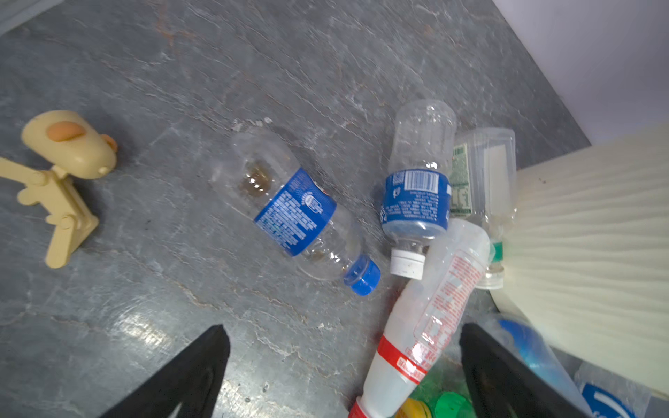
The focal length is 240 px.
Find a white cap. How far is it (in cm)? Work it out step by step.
Position in the image: (407, 262)
Edges: (390, 261), (423, 267)
Apparent size = √((423 - 390)² + (267 - 261)²) = 34 px
True size ≈ 2.9 cm
Depth = focal length × true size / apparent size = 240 × 2.9 / 34 = 20.5 cm
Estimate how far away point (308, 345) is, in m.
0.218
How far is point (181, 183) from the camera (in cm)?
19.8
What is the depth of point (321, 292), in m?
0.228
